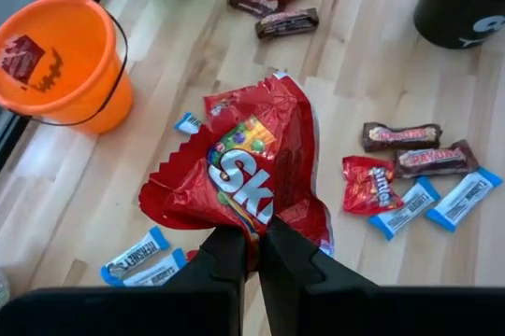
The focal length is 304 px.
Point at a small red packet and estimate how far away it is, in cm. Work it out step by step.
Pixel: (369, 183)
Edges: (371, 159), (373, 216)
Apparent size = √((373 − 371)² + (216 − 159)²) = 57 px
Physical size ≈ 7.0 cm
Distance from the camera = focal length × physical size / apparent size = 304 × 7.0 / 57 = 37.3 cm
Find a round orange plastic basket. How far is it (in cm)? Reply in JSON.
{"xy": [53, 60], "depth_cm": 44.1}
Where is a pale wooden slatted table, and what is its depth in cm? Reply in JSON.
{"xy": [370, 76], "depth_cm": 44.1}
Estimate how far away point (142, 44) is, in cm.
51.2
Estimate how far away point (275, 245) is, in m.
0.078
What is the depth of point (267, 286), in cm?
8.5
